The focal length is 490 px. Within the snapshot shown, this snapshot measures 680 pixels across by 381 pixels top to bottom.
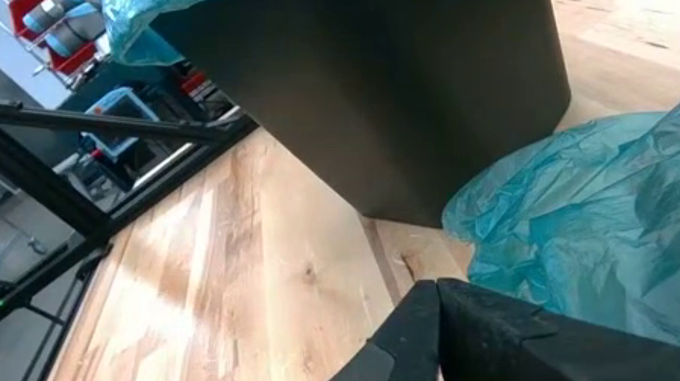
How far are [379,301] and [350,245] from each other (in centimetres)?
7.0

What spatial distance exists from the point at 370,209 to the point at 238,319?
5.21 inches

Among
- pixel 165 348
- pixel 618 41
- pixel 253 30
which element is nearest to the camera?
pixel 253 30

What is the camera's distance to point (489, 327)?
0.066 metres

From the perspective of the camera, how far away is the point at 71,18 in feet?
7.601

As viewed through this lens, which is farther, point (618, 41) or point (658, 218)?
point (618, 41)

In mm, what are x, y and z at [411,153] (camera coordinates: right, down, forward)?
(37, -19, 252)

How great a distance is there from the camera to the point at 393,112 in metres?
0.233

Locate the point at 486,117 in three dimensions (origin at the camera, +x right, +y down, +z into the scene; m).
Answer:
(0.078, -0.039, 0.254)

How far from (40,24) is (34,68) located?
2.102m

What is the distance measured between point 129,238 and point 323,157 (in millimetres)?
477

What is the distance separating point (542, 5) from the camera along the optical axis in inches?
10.53

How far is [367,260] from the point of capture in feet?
1.081

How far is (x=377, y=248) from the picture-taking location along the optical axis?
33.2 centimetres

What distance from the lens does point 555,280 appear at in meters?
0.158

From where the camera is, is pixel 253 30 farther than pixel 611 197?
Yes

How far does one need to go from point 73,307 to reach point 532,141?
0.577 meters

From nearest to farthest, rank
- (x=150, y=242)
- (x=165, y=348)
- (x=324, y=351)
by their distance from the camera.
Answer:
(x=324, y=351), (x=165, y=348), (x=150, y=242)

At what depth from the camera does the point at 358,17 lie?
7.75 inches

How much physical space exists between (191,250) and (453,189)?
34.7cm

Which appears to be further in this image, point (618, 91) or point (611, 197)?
point (618, 91)

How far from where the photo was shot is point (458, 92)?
23.7cm

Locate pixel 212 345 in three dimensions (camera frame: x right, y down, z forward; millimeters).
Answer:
(-94, 117, 372)
